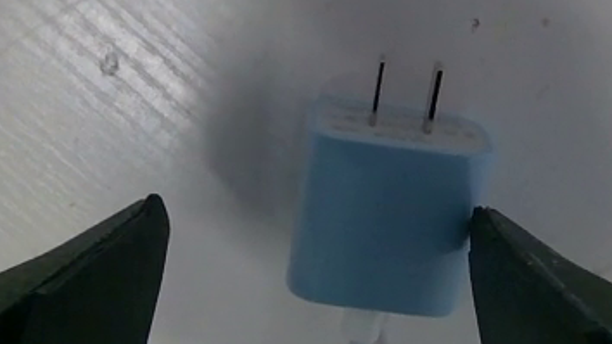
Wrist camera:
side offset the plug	right by 1.6 centimetres
